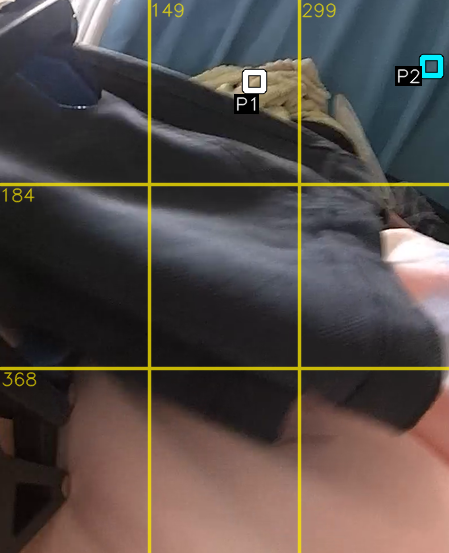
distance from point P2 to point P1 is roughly 63cm
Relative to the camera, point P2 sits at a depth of 111cm.
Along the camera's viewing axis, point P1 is 98cm out.
